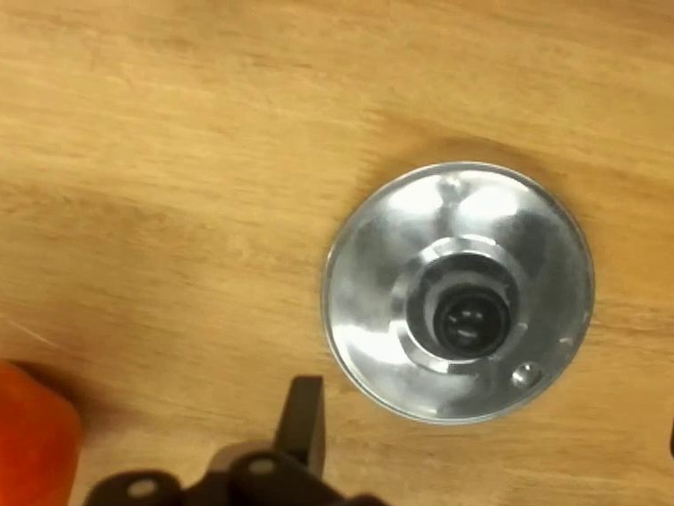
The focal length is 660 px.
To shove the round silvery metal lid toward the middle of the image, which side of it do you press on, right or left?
right
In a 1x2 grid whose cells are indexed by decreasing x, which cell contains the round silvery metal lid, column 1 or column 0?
column 0
